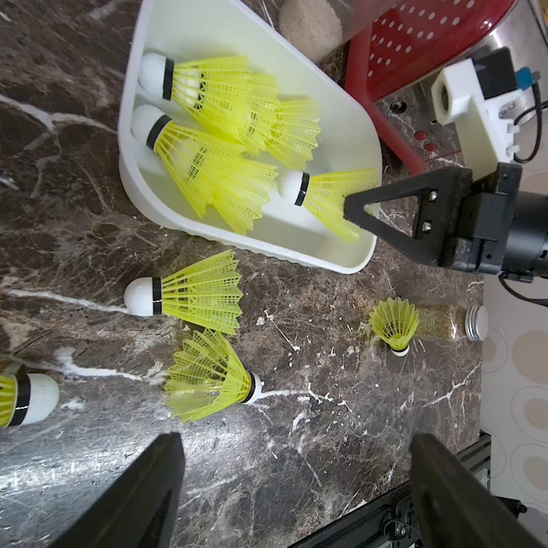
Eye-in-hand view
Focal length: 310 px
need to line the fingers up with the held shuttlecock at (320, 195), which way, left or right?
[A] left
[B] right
B
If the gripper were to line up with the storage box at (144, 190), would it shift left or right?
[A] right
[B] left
B
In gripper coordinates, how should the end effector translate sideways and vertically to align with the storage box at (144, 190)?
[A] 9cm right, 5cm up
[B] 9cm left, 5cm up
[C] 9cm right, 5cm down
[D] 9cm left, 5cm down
B
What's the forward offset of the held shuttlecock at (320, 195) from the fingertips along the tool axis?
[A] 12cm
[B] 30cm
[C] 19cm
C
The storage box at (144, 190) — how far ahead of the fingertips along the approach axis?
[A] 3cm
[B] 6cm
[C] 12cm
C
